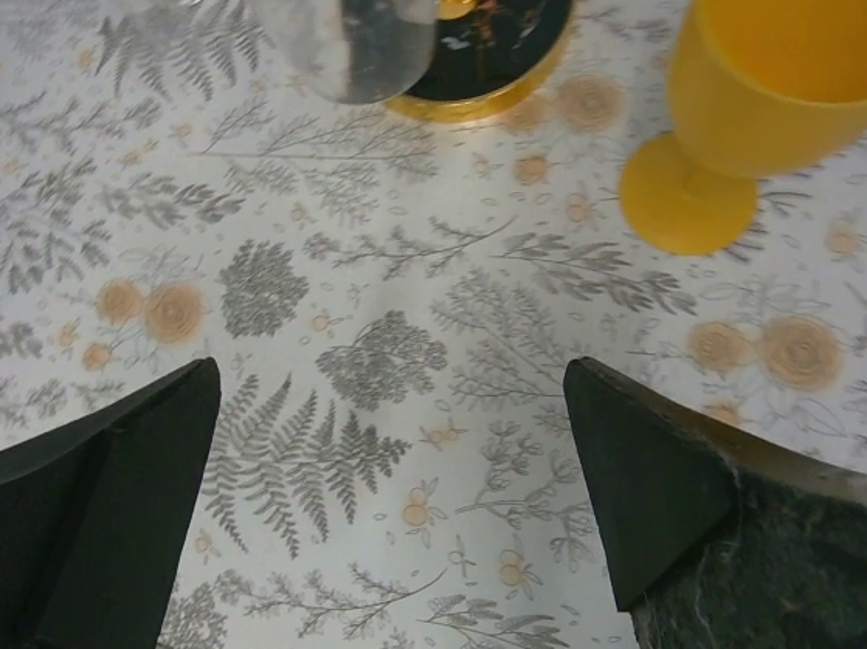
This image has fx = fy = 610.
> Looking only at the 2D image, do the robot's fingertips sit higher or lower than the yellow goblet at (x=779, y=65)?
lower
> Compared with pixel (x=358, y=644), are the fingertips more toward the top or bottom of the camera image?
top
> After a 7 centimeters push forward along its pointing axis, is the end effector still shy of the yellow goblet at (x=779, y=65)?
yes
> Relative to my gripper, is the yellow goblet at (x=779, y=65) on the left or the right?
right
